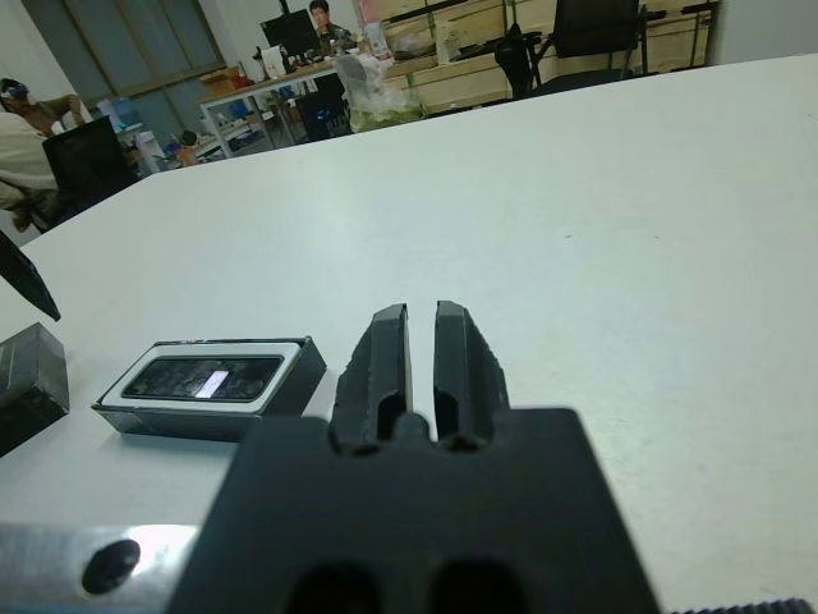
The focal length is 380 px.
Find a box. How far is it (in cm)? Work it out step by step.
Position in the image: (188, 389)
Endpoints: (102, 394), (315, 387)
Span in pixels = √((315 - 102)² + (394 - 387)²) = 213 px
True span ≈ 11.2 cm
Distance from the camera = focal length · true span / span in pixels = 380 · 11.2 / 213 = 20.0 cm
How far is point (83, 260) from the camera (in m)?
0.456
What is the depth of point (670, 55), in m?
2.093
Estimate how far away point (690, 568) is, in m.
0.104
